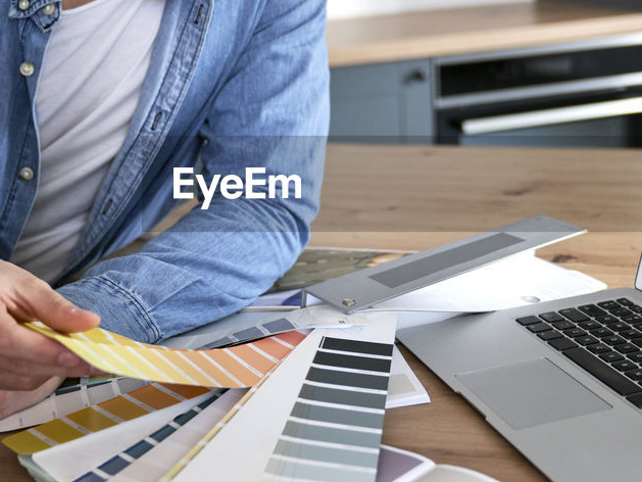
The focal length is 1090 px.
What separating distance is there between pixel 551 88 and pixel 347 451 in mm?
2404

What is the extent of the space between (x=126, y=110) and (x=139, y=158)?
70 mm

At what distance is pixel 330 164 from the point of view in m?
1.87

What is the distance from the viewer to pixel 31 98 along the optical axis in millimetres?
1344

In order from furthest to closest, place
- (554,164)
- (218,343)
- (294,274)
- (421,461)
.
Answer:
(554,164) > (294,274) > (218,343) > (421,461)

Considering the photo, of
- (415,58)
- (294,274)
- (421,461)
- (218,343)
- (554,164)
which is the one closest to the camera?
(421,461)

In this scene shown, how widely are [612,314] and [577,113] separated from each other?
2121 mm

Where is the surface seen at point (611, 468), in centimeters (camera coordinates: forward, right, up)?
(79, 21, -16)

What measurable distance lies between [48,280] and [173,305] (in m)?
0.41

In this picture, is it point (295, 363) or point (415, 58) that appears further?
point (415, 58)

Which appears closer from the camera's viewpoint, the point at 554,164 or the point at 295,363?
the point at 295,363

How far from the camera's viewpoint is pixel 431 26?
3108mm

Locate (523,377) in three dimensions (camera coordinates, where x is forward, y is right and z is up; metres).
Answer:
(0.95, 0.18, -0.12)

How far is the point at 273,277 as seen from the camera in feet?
4.11

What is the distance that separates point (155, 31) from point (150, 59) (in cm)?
4

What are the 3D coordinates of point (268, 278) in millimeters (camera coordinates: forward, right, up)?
(1246, -59, -42)

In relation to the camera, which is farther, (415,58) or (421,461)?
(415,58)

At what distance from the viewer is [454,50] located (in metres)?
2.92

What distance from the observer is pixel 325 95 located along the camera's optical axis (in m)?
1.51

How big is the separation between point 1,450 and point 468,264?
1.62ft

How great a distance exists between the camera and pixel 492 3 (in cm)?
353

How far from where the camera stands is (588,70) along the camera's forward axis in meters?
3.15

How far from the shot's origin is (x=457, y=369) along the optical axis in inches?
38.7
